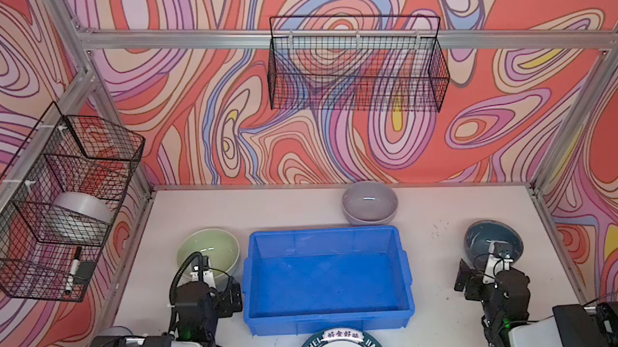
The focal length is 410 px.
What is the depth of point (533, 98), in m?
1.072
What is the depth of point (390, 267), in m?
1.070
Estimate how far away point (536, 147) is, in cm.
120.0
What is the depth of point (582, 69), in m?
1.010
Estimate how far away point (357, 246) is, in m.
1.061
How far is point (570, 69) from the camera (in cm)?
101.0
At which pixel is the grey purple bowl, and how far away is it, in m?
(371, 202), 1.158 m
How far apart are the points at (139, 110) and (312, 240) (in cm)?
56.4
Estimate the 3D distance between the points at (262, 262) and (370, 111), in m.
0.498
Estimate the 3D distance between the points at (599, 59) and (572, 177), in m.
0.305
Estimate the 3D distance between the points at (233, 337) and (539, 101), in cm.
98.6
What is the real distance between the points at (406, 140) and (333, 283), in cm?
46.6
